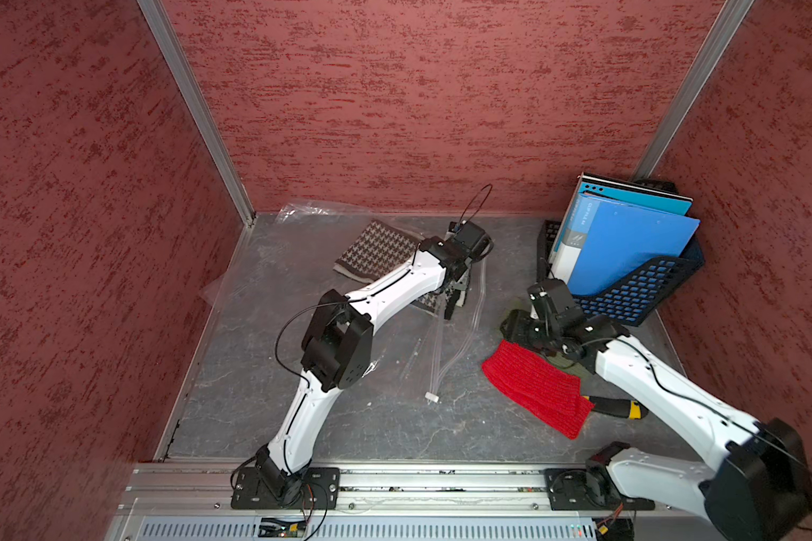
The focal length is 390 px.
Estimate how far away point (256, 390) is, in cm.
88.0
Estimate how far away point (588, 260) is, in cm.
91.1
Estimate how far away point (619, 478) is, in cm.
62.8
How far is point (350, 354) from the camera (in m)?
0.537
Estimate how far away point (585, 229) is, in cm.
87.8
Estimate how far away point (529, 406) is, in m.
0.845
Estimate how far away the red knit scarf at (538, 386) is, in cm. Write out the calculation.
Edge pixels: (523, 407), (553, 365)
Actual span ≈ 12.3 cm
Span in the image = √((553 - 523)² + (407 - 365)²) = 52 px
Distance = focal length × actual span / span in the image = 390 × 12.3 / 52 = 92.2 cm
